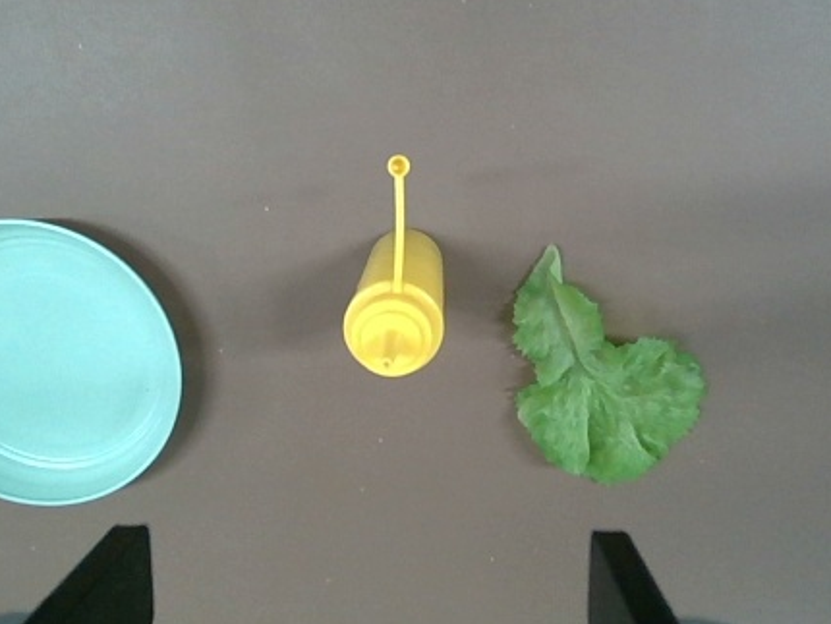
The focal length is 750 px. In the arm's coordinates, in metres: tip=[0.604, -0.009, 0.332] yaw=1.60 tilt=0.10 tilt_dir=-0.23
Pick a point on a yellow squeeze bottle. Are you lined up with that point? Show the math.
Yellow squeeze bottle: pixel (393, 319)
Where the gripper would land: (407, 325)
Error right in the image ≈ -0.007 m
Error up in the image ≈ 0.002 m
Image right, in the arm's axes = (cos(yaw), sin(yaw)) = (cos(1.60), sin(1.60)) = (-0.029, 1.000)
Image up, in the arm's axes = (-sin(yaw), cos(yaw)) = (-1.000, -0.029)
Move = error right × image right + error up × image up = -0.007 × (-0.029, 1.000) + 0.002 × (-1.000, -0.029) = (-0.002, -0.007) m
New position = tip + move = (0.604, -0.009) + (-0.002, -0.007) = (0.602, -0.016) m
Length of the move = √((-0.002)² + (-0.007)²) = 0.007 m
Lined up (within 0.02 m)? 0.007 < 0.02, so yes
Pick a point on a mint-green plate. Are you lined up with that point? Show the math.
Mint-green plate: pixel (31, 360)
Where the gripper would land: (407, 325)
Error right in the image ≈ -0.261 m
Error up in the image ≈ -0.064 m
Image right, in the arm's axes = (cos(yaw), sin(yaw)) = (cos(1.60), sin(1.60)) = (-0.029, 1.000)
Image up, in the arm's axes = (-sin(yaw), cos(yaw)) = (-1.000, -0.029)
Move = error right × image right + error up × image up = -0.261 × (-0.029, 1.000) + (-0.064) × (-1.000, -0.029) = (0.072, -0.259) m
New position = tip + move = (0.604, -0.009) + (0.072, -0.259) = (0.676, -0.268) m
Length of the move = √(0.072² + (-0.259)²) = 0.269 m
Lined up (within 0.02 m)? 0.269 ≥ 0.02, so no
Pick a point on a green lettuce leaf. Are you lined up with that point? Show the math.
Green lettuce leaf: pixel (603, 412)
Where the gripper would land: (407, 325)
Error right in the image ≈ 0.124 m
Error up in the image ≈ -0.103 m
Image right, in the arm's axes = (cos(yaw), sin(yaw)) = (cos(1.60), sin(1.60)) = (-0.029, 1.000)
Image up, in the arm's axes = (-sin(yaw), cos(yaw)) = (-1.000, -0.029)
Move = error right × image right + error up × image up = 0.124 × (-0.029, 1.000) + (-0.103) × (-1.000, -0.029) = (0.099, 0.127) m
New position = tip + move = (0.604, -0.009) + (0.099, 0.127) = (0.703, 0.118) m
Length of the move = √(0.099² + 0.127²) = 0.161 m
Lined up (within 0.02 m)? 0.161 ≥ 0.02, so no
